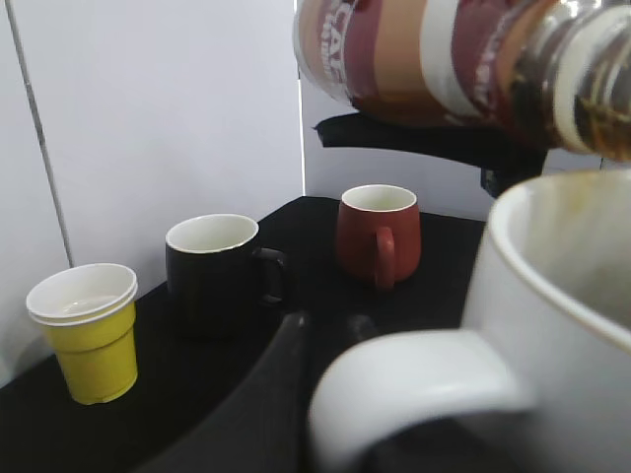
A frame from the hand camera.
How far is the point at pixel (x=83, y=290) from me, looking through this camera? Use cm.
37.0 centimetres or so.
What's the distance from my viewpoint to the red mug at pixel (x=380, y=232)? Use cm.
Approximately 46.0 centimetres.
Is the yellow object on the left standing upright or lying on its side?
Standing upright
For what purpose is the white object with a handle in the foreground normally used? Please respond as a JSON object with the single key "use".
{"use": "drinking beverages"}
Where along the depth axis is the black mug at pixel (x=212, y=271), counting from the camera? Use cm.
39.4 centimetres or so.
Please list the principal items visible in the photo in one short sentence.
The photo shows a yellow cup, a black mug, a red mug, a white mug and a striped, rounded object with lettering.
